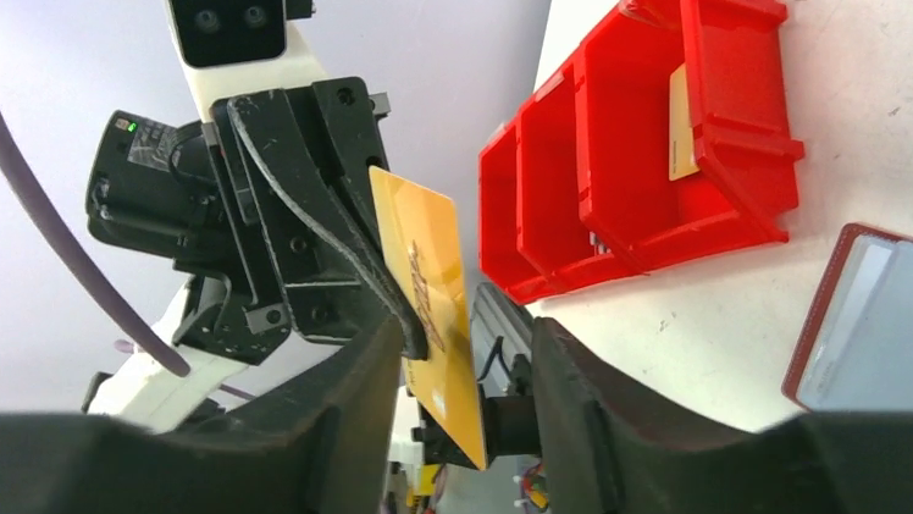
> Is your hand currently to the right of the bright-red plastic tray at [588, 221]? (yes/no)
No
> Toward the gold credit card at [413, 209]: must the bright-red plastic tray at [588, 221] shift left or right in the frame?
Left
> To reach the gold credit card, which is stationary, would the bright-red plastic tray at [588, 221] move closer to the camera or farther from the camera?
Closer
